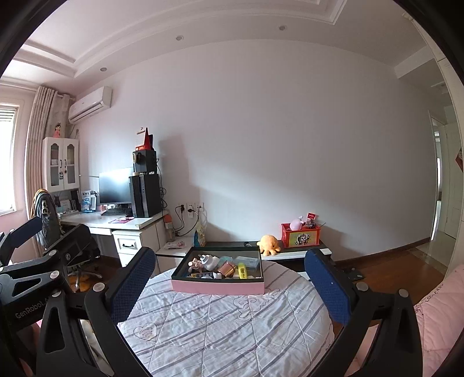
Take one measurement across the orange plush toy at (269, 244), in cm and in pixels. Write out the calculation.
Real span: about 18.4 cm
Endpoints: (265, 234), (274, 255)
Span in pixels = sqrt((274 - 265)^2 + (255 - 234)^2) = 23 px
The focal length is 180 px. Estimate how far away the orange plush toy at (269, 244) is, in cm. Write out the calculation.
Depth = focal length * real span / span in pixels = 180 * 18.4 / 23 = 144.0 cm
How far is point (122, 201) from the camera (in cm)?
161.4
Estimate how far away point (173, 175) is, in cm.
168.4
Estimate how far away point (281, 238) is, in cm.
163.9
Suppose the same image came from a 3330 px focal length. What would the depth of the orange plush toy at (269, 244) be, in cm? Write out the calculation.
Depth = focal length * real span / span in pixels = 3330 * 18.4 / 23 = 2664.0 cm
